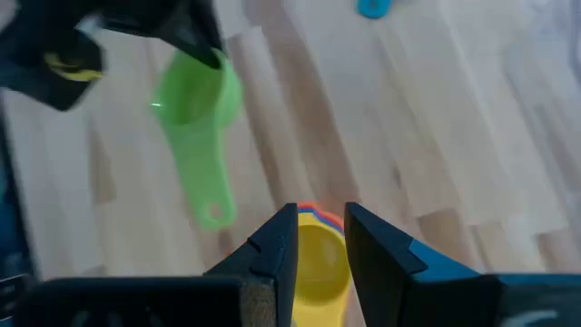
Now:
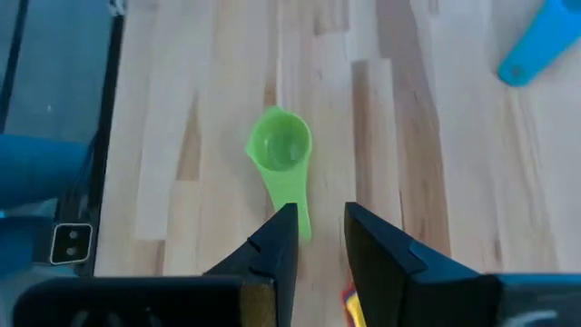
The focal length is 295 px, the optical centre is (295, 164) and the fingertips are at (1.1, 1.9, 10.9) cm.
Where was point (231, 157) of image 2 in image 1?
[137, 161]
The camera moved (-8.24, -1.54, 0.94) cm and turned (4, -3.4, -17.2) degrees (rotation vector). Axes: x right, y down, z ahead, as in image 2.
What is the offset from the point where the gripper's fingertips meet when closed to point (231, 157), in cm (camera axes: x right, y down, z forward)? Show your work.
In image 1: (137, 161)
Lens distortion: small
Corrected for the turn = (137, 161) rotated by (-4, 3.4, 17.2) degrees = (164, 139)
Parallax in x = 164 - 231 = -67 px
Pixels from centre = 164 - 295 = -131 px
Depth = (focal length * move right - pixels from centre * move ahead) / parallax = (295 * (-8.24) - (-131) * 0.94) / (-67) = (-2430.8 - (-123.14)) / (-67) = -2307.66 / (-67) = 34.4 cm
Right of the camera = (x - centre x) * depth / focal length = (231 - 295) * 34.4 / 295 = -7.5 cm
Down from the camera = (y - centre y) * depth / focal length = (157 - 164) * 34.4 / 295 = -0.8 cm
Offset = (right, down, depth) - fingertips = (-7.5, -0.8, 34.4) - (1.1, 1.9, 10.9) = (-8.6, -2.7, 23.5) cm
Would the fingertips close on that exact spot? no
